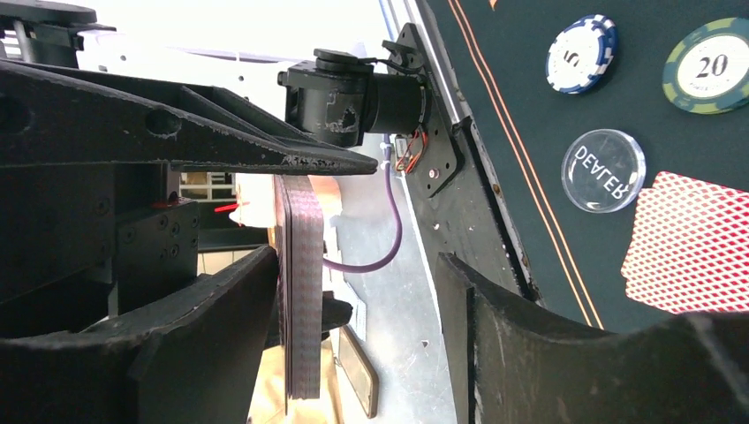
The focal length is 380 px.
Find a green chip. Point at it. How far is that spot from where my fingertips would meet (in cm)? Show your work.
Where the fingertips would meet: at (355, 255), depth ≈ 14.9 cm
Green chip: at (706, 70), depth ≈ 17.2 cm
Ahead = object depth − fingertip depth = 17.2 − 14.9 = 2.3 cm
Right of the fingertips ≈ 15.9 cm
Down from the fingertips ≈ -8.2 cm
Distance = √(ahead² + right² + down²) = √(2.3² + 15.9² + (-8.2)²) = 18.0 cm
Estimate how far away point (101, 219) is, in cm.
12.3
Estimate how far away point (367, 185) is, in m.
0.58
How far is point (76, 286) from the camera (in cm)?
13.1
